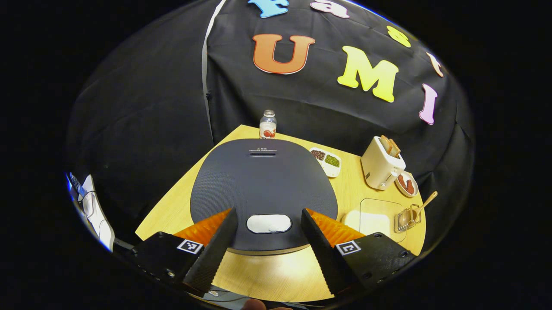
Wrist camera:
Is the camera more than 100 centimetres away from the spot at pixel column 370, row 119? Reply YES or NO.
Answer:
NO
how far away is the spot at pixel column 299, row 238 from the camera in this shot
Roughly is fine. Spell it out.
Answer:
Thirteen centimetres
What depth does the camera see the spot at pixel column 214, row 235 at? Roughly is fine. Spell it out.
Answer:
Eight centimetres
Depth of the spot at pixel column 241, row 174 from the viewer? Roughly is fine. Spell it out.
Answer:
Twenty centimetres
